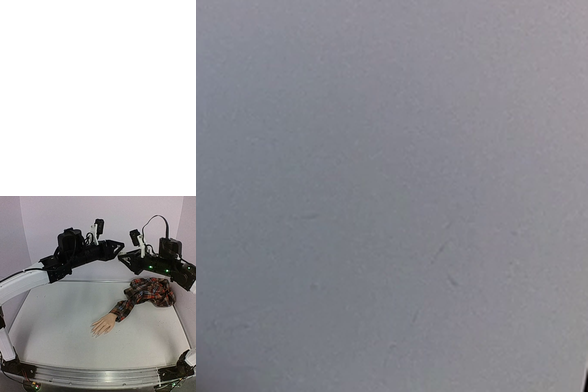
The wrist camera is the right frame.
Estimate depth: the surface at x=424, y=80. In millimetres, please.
About 595 millimetres.
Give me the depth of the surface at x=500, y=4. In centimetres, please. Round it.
About 56 centimetres.
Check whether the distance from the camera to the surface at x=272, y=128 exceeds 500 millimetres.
Yes.
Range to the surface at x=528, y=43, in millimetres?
About 559 millimetres.
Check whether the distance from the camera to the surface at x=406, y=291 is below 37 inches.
Yes.
